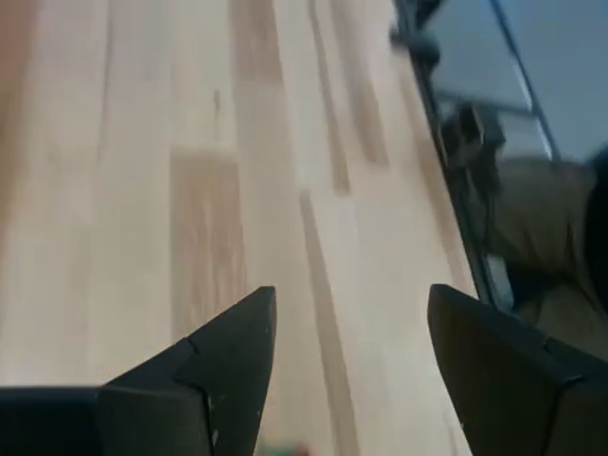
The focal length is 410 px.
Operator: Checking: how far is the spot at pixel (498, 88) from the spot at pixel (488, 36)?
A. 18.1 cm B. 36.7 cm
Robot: B
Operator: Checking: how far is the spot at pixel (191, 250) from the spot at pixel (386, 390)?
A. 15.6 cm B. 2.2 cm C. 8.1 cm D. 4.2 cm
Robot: A
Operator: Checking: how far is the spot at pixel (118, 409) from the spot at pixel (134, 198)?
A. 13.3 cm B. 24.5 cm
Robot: B
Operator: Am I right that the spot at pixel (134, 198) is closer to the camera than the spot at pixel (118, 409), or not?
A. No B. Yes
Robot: A
